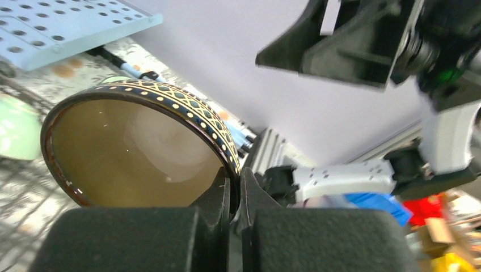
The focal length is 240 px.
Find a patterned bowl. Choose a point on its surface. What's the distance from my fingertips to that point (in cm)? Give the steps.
Where the fingertips would meet: pixel (238, 169), depth: about 14.9 cm
Patterned bowl: pixel (137, 144), depth: about 17.2 cm
Ahead = object depth - fingertip depth = 17.2 - 14.9 = 2.3 cm
Right of the fingertips: about -7.2 cm
Down from the fingertips: about -1.5 cm
Distance = sqrt(ahead^2 + right^2 + down^2) = sqrt(2.3^2 + (-7.2)^2 + (-1.5)^2) = 7.7 cm
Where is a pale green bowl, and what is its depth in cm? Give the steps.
Position in the image: (20, 126)
Edge pixels: (20, 100), (20, 159)
Span in pixels = 159 - 100 = 59 px
True span: about 8.8 cm
Distance from the camera = focal length * true span / span in pixels = 240 * 8.8 / 59 = 35.8 cm
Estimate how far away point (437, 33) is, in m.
0.261
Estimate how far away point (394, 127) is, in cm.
74.4
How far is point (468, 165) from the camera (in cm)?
41.5
